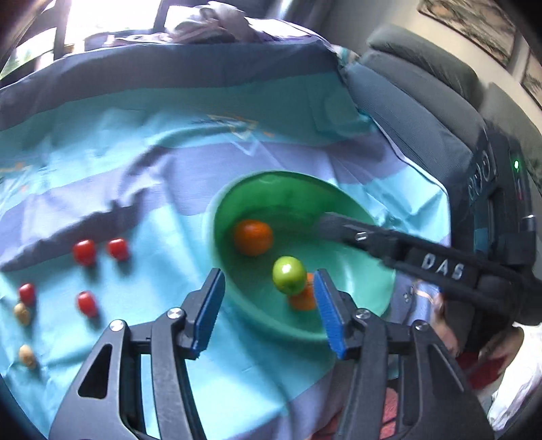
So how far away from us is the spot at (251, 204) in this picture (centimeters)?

Roughly 26.5 centimeters.

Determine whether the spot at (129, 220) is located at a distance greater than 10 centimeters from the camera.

yes

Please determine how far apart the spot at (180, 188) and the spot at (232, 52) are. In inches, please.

About 16.7 inches apart.

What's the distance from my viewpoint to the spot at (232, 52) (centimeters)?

Looks like 41.4 centimeters.

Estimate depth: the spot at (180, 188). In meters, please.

Depth: 0.288 meters.

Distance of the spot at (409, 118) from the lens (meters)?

The camera is 0.543 meters from the spot at (409, 118).

